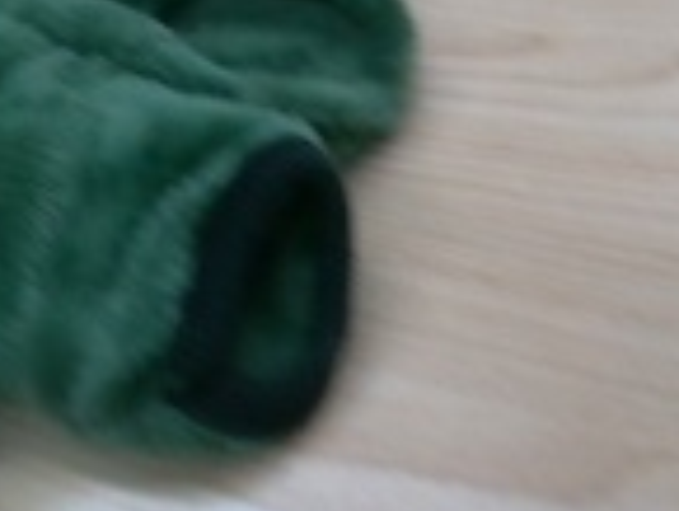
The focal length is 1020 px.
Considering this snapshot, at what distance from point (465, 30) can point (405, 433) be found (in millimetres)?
108

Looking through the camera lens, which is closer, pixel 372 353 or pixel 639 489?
pixel 639 489

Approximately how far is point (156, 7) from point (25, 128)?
65mm

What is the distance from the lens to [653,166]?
0.202m

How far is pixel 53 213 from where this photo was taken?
0.184m

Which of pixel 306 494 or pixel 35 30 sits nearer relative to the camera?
pixel 306 494

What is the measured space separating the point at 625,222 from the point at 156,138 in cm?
8.9

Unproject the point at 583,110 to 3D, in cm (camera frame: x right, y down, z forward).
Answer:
(5.2, -3.1, 21.6)

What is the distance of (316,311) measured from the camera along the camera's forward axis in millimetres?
183

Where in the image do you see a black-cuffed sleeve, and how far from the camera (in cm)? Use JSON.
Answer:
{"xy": [269, 288], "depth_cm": 18.2}

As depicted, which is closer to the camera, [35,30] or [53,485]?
[53,485]

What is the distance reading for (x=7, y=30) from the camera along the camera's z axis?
8.45 inches

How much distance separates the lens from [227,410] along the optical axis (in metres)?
0.170

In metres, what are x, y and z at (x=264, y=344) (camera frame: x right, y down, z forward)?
(-0.013, 0.016, 0.179)

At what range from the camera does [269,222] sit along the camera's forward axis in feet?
0.591

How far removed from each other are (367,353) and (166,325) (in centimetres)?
3.8

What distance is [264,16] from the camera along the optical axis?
0.771ft

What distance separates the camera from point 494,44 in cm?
23.5
